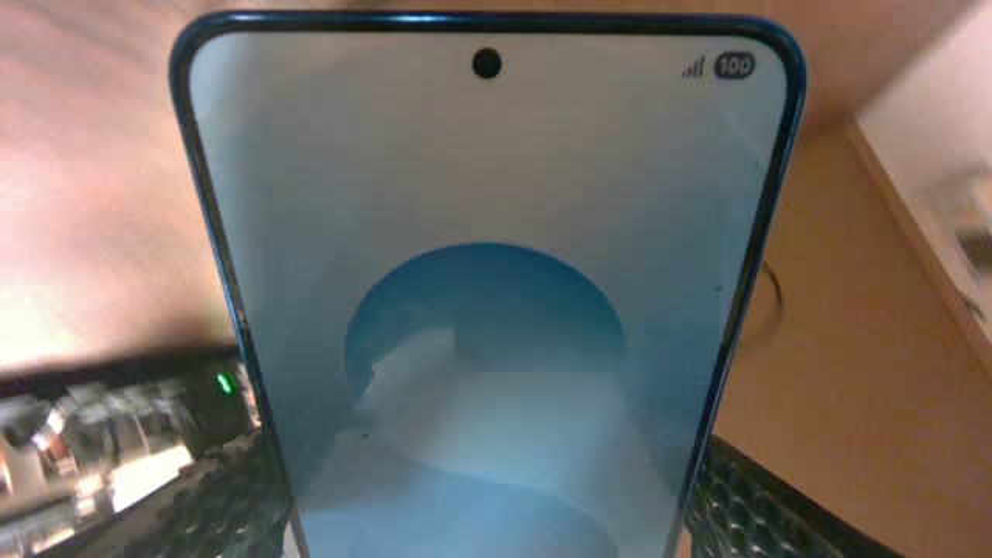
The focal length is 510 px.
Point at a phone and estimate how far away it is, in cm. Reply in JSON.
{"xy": [490, 179], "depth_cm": 6.4}
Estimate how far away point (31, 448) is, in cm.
38.2
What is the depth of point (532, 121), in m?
0.060
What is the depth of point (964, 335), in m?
0.725
